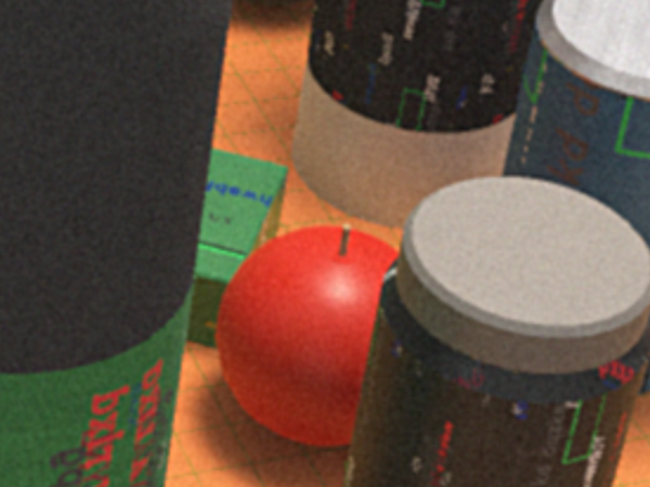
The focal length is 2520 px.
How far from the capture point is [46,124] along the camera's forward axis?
0.490m

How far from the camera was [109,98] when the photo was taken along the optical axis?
1.614ft

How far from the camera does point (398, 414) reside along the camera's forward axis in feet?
2.038

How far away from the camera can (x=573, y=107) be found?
2.394ft

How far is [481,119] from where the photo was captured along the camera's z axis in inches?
32.71

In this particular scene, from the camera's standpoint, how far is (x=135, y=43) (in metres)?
0.489

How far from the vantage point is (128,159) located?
505mm

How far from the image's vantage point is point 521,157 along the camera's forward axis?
0.756 meters

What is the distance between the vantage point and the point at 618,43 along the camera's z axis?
73.1 cm
